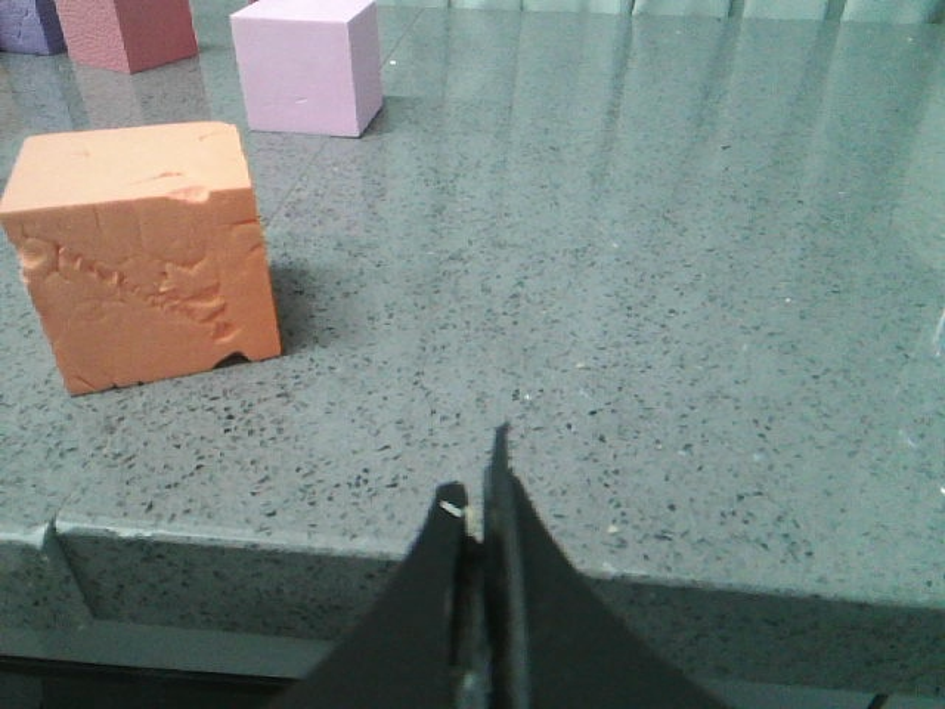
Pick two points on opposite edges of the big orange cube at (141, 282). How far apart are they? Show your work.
Actual size ≈ 8.2 cm
Edge pixels: (113, 129), (159, 378)
Size in pixels = √((159 − 113)² + (378 − 129)²) = 253 px
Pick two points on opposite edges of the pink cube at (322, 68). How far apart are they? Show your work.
Actual size ≈ 7.9 cm
Edge pixels: (238, 68), (380, 68)
Size in pixels = 380 − 238 = 142 px
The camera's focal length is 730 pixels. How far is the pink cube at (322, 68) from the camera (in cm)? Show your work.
Distance = focal length × actual size / size in pixels = 730 × 7.9 / 142 = 40.6 cm
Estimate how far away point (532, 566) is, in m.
0.086
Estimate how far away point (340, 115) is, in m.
0.397
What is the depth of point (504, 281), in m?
0.280
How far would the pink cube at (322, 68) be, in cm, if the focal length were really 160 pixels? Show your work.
Distance = focal length × actual size / size in pixels = 160 × 7.9 / 142 = 8.9 cm
